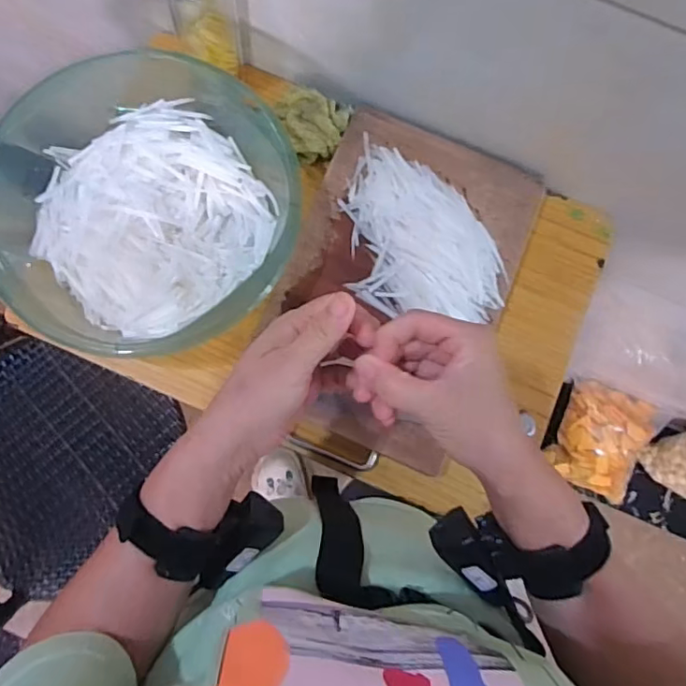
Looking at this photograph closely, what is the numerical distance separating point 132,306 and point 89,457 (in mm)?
476

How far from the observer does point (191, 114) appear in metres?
0.592

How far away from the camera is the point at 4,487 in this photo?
0.883 meters

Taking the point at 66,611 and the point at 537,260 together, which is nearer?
the point at 66,611

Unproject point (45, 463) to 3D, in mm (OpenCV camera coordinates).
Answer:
(-501, 202, 894)

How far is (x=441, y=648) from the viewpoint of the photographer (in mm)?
288

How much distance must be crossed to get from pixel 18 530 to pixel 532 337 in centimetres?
85.6

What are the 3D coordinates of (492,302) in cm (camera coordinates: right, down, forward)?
(16.1, -4.4, 61.0)

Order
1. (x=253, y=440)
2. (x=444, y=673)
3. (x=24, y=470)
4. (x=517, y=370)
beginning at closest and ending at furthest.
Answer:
1. (x=444, y=673)
2. (x=253, y=440)
3. (x=517, y=370)
4. (x=24, y=470)

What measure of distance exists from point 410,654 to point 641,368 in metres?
1.184

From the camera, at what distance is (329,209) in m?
0.620

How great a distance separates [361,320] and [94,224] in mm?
338

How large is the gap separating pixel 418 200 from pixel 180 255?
0.849 ft

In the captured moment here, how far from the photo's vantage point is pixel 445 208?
59.1cm

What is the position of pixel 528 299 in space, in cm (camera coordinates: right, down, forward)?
(21.5, -5.2, 66.1)

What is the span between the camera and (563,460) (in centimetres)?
129.8

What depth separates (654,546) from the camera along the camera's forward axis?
4.425ft

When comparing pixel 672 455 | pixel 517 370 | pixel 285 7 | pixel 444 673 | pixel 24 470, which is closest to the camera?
pixel 444 673

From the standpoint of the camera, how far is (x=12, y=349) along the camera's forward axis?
35.34 inches

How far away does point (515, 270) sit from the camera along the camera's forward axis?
633 millimetres

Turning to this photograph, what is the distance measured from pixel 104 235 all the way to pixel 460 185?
15.61 inches

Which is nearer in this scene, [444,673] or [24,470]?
[444,673]

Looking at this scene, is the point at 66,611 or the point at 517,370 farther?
the point at 517,370
